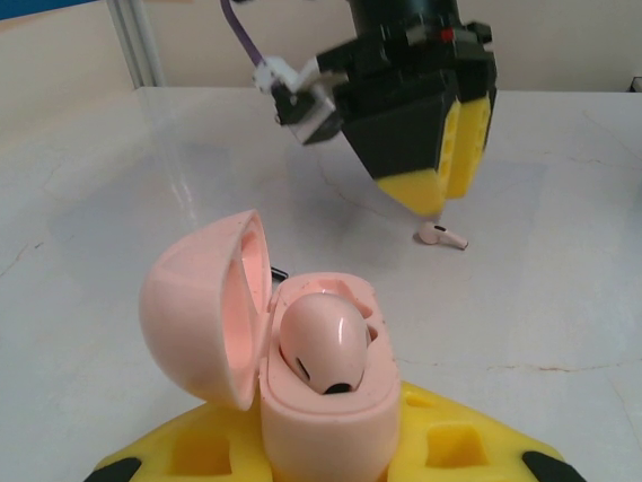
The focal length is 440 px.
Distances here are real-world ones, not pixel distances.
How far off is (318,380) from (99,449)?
18.0 centimetres

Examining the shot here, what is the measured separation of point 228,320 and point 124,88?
78.9cm

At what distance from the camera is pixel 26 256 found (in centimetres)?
33.1

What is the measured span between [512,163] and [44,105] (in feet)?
1.996

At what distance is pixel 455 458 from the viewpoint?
7.0 cm

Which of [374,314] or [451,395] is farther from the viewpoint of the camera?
[451,395]

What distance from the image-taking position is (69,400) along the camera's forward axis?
0.718 feet

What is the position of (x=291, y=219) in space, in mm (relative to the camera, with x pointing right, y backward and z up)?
(-22, -339, 16)

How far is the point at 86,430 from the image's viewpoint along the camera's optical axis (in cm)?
20.3

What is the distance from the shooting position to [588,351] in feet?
0.696

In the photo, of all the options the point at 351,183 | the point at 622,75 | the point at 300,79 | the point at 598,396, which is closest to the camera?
the point at 598,396

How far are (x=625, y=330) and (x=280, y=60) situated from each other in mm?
251

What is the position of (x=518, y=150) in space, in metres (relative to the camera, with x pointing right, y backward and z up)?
(0.179, -0.400, 0.082)

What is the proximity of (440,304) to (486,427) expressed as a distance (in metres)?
0.186

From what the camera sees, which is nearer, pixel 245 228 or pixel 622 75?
pixel 245 228

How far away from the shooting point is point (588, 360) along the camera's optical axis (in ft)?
0.682

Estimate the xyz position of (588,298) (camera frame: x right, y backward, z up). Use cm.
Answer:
(14.7, -24.1, -3.2)

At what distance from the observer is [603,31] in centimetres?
52.6

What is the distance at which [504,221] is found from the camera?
309 mm

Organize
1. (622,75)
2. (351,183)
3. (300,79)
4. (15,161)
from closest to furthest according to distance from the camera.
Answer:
(300,79) < (351,183) < (15,161) < (622,75)

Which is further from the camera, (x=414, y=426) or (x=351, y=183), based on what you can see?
(x=351, y=183)

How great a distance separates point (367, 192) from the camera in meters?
0.364

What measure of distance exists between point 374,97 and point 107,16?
649mm
